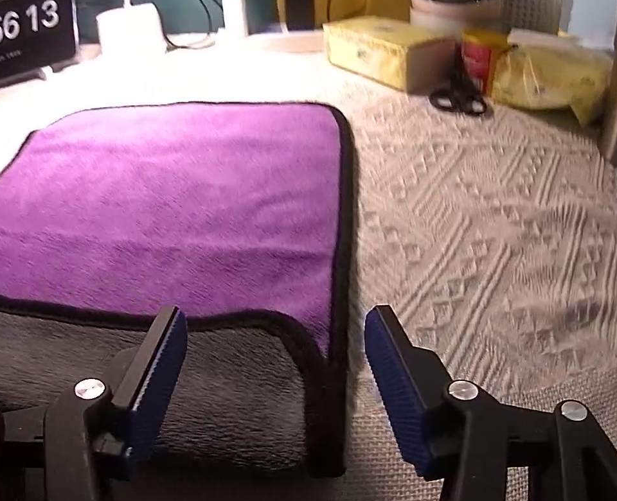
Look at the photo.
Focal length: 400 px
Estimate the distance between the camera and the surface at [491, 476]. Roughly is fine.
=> Estimated at 0.06 m.
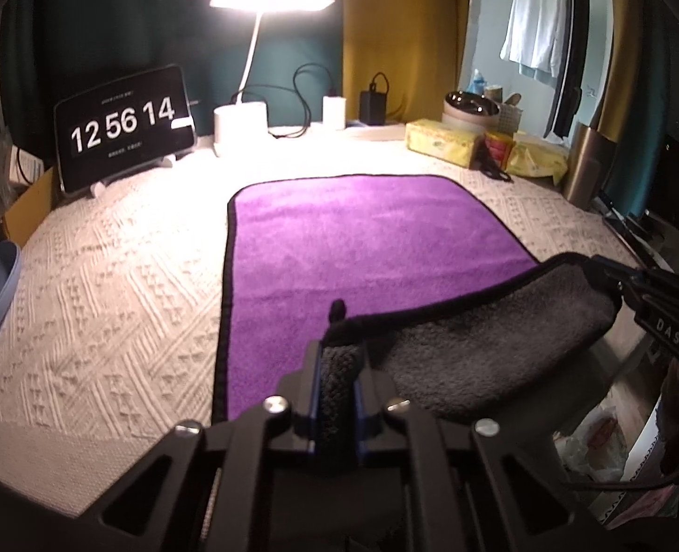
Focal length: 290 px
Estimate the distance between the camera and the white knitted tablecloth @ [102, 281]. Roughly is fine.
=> Estimated at 0.19 m.
